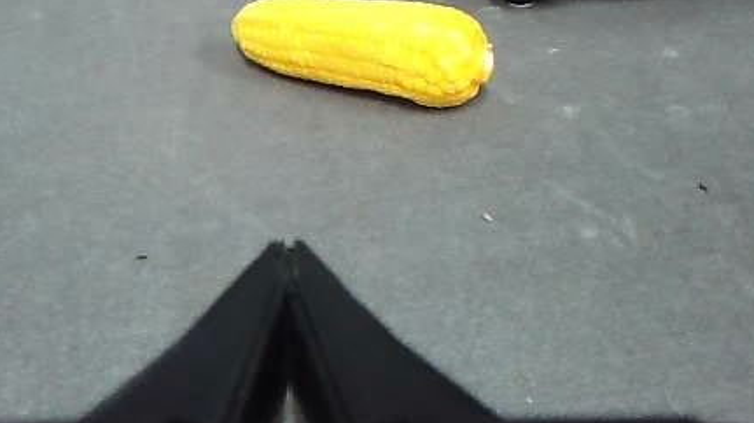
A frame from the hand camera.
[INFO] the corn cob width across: 1.6 in.
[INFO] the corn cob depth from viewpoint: 13.5 in.
